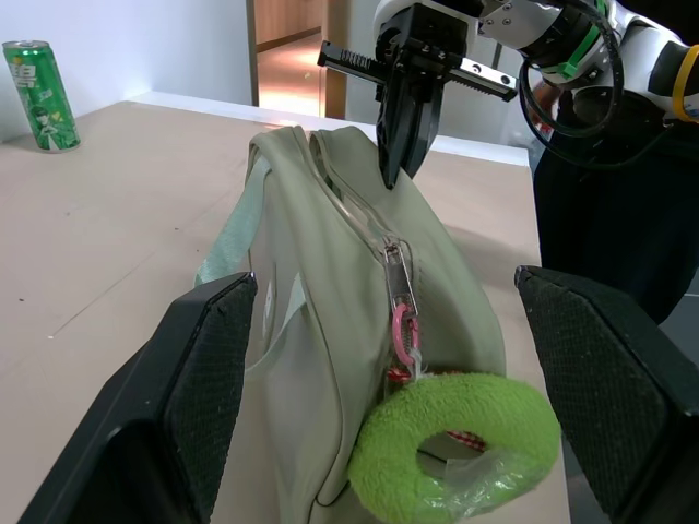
Query: If the green plush keychain were slid straight up to the top edge of the photo, would it still be in the left half?
Result: No.
Query: Would the green plush keychain appear on the left or right if this photo were shown mirrored?
Result: Left.
